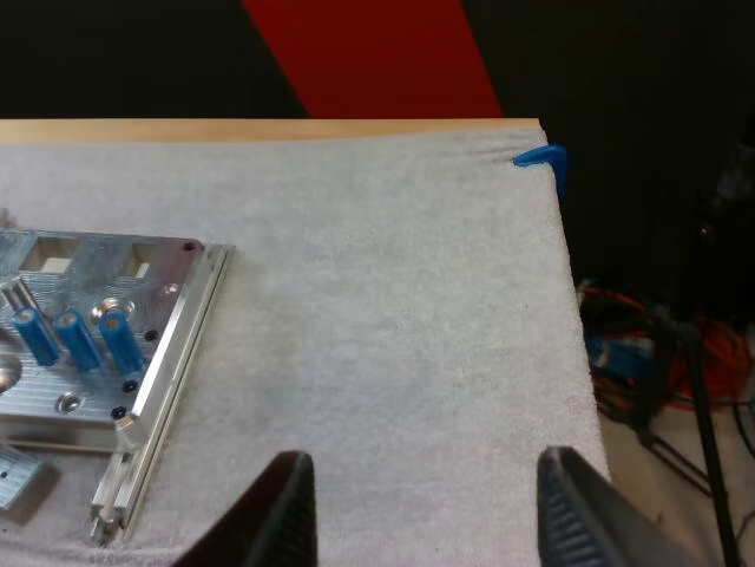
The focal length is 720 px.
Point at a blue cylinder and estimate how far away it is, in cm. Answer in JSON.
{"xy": [30, 324], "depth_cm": 49.3}
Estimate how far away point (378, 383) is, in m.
0.573
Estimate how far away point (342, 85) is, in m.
1.139
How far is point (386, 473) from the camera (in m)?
0.521
